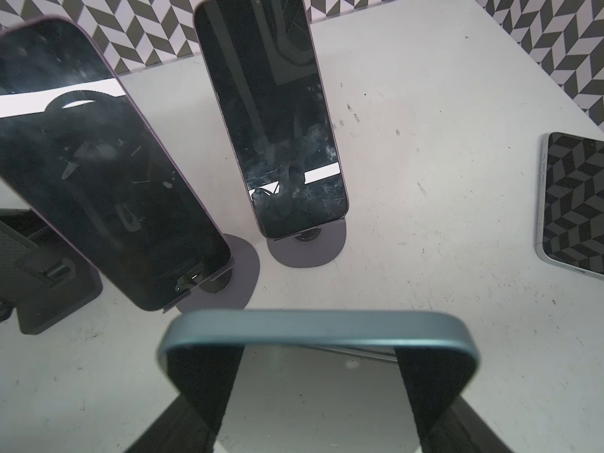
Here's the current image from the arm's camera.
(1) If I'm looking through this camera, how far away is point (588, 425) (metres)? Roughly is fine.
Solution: 0.17 metres.
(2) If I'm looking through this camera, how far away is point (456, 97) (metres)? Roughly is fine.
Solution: 0.31 metres.
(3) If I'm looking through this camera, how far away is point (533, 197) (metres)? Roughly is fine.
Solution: 0.25 metres.
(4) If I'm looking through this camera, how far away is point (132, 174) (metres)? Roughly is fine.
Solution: 0.15 metres.
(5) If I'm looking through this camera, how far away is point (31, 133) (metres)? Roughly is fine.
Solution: 0.13 metres.
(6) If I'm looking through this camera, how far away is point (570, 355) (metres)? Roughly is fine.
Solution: 0.19 metres.
